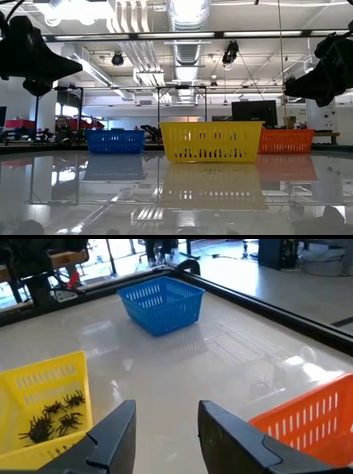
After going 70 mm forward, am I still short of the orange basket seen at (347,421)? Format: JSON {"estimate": true}
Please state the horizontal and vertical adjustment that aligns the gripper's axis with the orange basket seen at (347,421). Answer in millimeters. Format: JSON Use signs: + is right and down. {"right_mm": 165, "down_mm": 69}
